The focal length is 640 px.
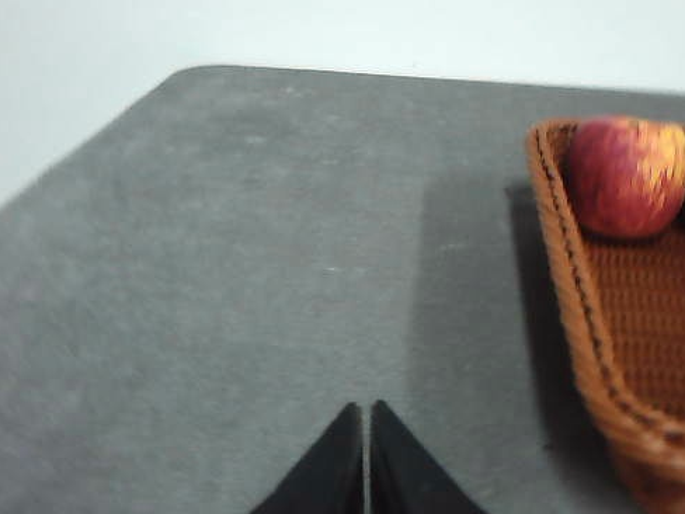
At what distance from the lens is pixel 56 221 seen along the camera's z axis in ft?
1.364

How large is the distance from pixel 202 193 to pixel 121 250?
0.086 meters

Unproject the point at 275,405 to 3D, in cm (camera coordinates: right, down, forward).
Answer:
(-3.0, 6.6, 28.3)

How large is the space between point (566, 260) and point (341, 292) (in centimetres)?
12.9

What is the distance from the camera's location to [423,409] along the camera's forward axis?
282 mm

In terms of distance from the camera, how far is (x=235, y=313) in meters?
0.337

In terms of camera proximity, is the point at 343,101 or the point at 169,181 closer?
the point at 169,181

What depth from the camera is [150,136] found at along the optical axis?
545 millimetres

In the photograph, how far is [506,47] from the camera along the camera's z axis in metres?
0.681

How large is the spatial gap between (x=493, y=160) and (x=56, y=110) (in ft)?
1.729

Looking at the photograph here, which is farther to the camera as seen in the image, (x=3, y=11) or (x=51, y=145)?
(x=51, y=145)

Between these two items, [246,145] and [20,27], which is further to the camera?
[20,27]

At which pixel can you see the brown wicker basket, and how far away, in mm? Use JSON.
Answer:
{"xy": [609, 353], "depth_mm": 222}

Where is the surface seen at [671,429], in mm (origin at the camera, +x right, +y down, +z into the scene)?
(101, 53, 192)

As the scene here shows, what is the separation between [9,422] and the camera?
0.893ft

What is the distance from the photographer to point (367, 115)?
60.7 centimetres

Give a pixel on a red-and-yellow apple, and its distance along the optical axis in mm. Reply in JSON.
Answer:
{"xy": [626, 176], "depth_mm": 354}

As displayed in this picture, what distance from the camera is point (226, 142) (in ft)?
1.761

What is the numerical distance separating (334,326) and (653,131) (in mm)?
212
